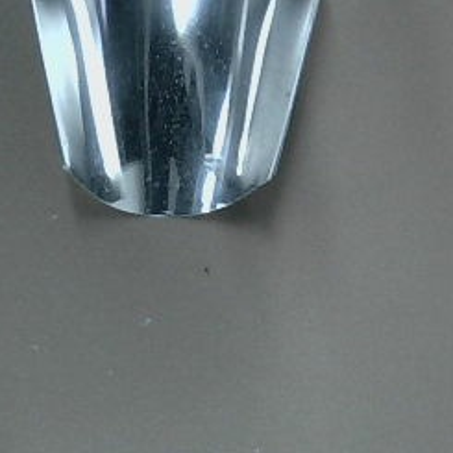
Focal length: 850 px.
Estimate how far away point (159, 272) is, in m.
0.297
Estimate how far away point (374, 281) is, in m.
0.302
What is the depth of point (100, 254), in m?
0.295
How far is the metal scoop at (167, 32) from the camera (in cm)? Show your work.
Real size ≈ 8.8 cm
Endpoints: (39, 32), (309, 32)
Apparent size = 309 - 39 = 270 px
Distance = focal length × real size / apparent size = 850 × 8.8 / 270 = 27.7 cm
